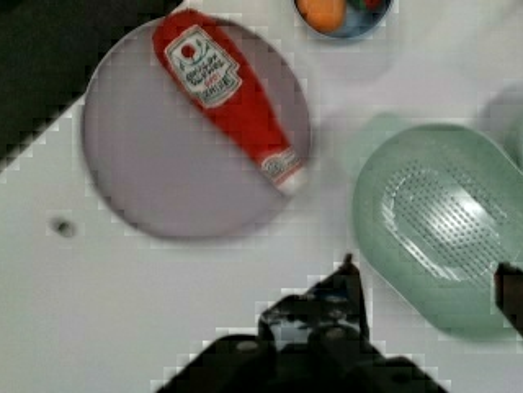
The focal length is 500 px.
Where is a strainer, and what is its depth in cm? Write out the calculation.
Position in the image: (453, 215)
Endpoints: (397, 290), (517, 171)
Apparent size = √((517 - 397)² + (290 - 171)²) = 169 px
Physical size ≈ 17.1 cm
Distance = focal length · physical size / apparent size = 500 · 17.1 / 169 = 50.6 cm
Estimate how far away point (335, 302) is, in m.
0.128
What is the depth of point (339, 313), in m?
0.121
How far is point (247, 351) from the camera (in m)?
0.101
